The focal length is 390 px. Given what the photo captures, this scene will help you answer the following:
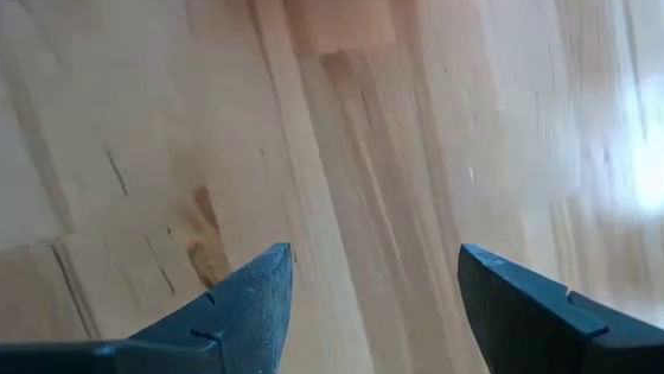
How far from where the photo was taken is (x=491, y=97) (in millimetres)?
174

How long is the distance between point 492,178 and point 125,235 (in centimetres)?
15.3

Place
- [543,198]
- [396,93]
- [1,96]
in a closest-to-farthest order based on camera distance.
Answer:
[1,96] < [396,93] < [543,198]

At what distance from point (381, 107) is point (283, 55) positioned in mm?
44

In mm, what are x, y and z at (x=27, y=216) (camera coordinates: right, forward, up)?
(-99, 127, -10)

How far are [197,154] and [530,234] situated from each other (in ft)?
0.506

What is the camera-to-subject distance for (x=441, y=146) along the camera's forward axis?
0.168m

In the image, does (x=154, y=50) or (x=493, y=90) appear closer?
(x=154, y=50)

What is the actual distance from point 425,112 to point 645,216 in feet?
0.475

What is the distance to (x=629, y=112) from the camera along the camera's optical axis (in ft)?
0.648

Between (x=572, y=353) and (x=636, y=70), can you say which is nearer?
(x=572, y=353)

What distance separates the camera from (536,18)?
180mm

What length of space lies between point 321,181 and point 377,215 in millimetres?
28

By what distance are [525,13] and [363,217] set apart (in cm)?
12.4

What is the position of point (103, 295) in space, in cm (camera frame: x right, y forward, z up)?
(-7.8, 13.3, -3.7)

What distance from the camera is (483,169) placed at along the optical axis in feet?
0.570

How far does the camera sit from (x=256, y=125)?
146 mm

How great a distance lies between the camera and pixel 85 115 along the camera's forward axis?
13.0 centimetres

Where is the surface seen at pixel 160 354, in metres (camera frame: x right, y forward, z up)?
(-0.019, 0.044, -0.019)

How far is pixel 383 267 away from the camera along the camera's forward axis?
0.529ft

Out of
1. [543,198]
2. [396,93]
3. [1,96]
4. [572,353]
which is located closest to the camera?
[572,353]

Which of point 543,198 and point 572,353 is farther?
point 543,198

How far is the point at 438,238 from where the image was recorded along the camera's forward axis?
0.168 meters
